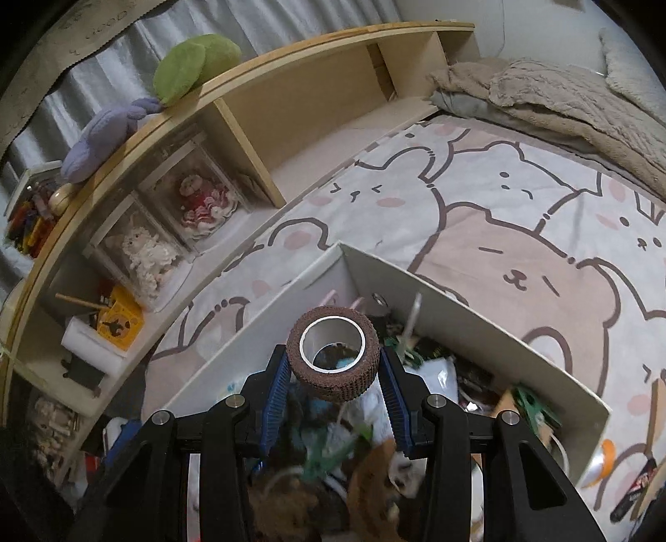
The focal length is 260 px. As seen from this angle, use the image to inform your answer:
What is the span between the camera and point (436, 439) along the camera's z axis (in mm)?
61

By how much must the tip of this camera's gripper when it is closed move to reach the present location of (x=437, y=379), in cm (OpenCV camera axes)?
(7.8, 3.5, 5.1)

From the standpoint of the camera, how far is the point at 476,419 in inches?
2.73

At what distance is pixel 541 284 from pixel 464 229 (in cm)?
14.0

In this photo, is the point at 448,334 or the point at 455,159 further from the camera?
the point at 455,159

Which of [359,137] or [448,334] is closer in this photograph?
[448,334]

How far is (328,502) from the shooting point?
136 mm

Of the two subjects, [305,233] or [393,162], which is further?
[393,162]

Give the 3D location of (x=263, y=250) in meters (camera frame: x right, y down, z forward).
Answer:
(-0.122, -0.062, 0.423)

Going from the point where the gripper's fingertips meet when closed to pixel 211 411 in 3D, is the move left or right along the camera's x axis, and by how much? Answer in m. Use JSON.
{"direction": "left", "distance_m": 0.041}

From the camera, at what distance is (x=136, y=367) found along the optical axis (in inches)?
15.75

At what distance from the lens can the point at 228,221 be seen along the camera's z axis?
1.619 feet

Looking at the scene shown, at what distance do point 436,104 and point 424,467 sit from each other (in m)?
0.833

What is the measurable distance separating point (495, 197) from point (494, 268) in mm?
154

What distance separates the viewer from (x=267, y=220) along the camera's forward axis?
46.6 centimetres

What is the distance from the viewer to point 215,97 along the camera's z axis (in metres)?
0.292

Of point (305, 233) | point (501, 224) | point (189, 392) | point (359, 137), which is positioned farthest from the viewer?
point (359, 137)

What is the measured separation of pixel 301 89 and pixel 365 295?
2.223 ft

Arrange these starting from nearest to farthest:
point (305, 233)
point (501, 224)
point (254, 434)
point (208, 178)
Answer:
point (254, 434) → point (501, 224) → point (305, 233) → point (208, 178)

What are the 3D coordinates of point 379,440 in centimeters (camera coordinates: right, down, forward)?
(3.3, 11.3, 16.3)

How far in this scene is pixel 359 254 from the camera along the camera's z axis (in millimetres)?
215

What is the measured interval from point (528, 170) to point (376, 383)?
0.485 metres

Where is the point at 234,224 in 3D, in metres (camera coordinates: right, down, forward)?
(-0.211, -0.129, 0.496)

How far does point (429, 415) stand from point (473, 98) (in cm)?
76.0

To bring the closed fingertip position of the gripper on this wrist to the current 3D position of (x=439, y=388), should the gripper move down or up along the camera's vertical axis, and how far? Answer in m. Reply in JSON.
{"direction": "down", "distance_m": 0.041}

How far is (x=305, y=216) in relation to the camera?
1.453 ft

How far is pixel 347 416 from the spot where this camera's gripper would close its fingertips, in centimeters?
8.1
